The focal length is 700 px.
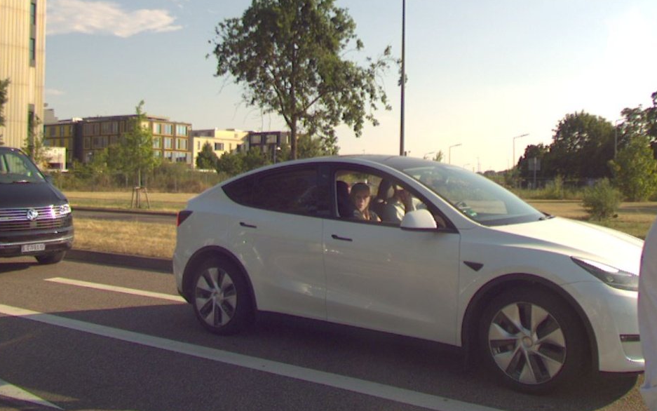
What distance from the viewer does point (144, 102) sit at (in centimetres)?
3508

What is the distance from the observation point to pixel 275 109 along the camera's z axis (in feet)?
96.4

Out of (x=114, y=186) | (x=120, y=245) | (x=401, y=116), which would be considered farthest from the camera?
(x=114, y=186)

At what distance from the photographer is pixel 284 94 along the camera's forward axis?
28.8 m

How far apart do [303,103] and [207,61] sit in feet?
21.1

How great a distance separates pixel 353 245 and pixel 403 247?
44 cm

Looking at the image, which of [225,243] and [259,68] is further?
[259,68]

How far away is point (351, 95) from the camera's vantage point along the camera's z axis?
27149 mm

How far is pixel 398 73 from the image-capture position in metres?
28.2

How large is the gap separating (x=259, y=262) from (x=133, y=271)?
16.7ft

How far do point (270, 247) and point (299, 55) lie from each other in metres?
21.3

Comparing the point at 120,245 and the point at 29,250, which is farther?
the point at 120,245

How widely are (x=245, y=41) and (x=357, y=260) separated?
23435mm

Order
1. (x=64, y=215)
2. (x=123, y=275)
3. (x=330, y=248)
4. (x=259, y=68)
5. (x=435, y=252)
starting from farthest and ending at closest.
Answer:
1. (x=259, y=68)
2. (x=64, y=215)
3. (x=123, y=275)
4. (x=330, y=248)
5. (x=435, y=252)

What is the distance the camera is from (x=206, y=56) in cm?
2786

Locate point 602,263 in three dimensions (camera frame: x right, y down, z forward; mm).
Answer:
(1716, 351, 4438)

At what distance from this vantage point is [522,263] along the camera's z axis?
4653 mm

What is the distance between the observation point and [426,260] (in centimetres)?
508

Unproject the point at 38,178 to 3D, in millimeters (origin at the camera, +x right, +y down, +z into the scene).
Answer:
(-4728, -429, 11314)

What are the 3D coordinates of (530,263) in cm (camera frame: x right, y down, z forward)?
(131, 36, 459)

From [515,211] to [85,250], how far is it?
8335 millimetres

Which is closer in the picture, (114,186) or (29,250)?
(29,250)

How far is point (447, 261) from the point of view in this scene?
5008 mm
